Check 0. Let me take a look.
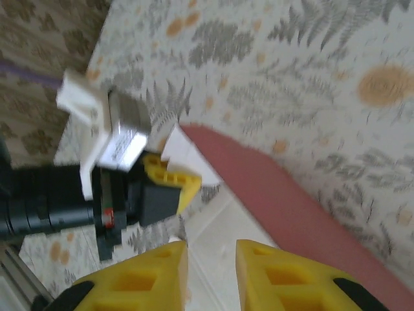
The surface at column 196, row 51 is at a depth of 16.6 inches.
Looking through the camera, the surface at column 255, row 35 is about 14.3 inches away.
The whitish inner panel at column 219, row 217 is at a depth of 12.5 inches.
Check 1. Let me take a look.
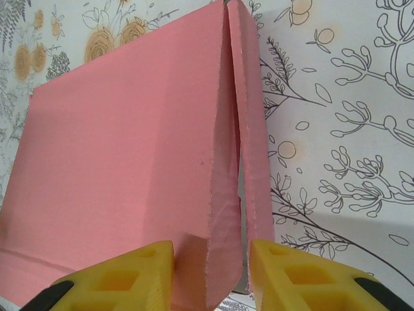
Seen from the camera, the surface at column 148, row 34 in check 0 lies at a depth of 20.3 inches.
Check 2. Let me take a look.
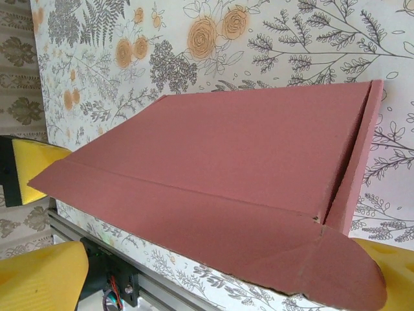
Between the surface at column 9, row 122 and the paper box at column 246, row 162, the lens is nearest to the paper box at column 246, row 162.
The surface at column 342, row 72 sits 7.2 inches from the camera.
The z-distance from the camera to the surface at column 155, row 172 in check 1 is 4.6 inches.
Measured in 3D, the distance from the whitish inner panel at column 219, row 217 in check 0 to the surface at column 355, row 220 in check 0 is 5.9 inches.
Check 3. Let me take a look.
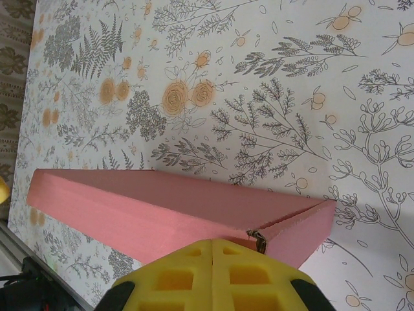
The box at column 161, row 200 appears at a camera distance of 5.2 inches.
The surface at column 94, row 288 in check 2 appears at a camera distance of 17.1 inches.
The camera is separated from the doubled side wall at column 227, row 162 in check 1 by 4.1 inches.
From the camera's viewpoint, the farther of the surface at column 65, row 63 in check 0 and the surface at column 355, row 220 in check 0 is the surface at column 65, row 63 in check 0.
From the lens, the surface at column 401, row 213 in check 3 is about 6.5 inches away.
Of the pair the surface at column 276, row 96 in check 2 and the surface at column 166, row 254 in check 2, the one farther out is the surface at column 166, row 254 in check 2.
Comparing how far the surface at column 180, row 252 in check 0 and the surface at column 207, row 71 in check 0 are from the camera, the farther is the surface at column 207, row 71 in check 0.
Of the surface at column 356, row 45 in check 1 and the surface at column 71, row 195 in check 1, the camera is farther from the surface at column 71, row 195 in check 1.
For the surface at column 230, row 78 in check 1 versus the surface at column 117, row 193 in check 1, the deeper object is the surface at column 117, row 193 in check 1.
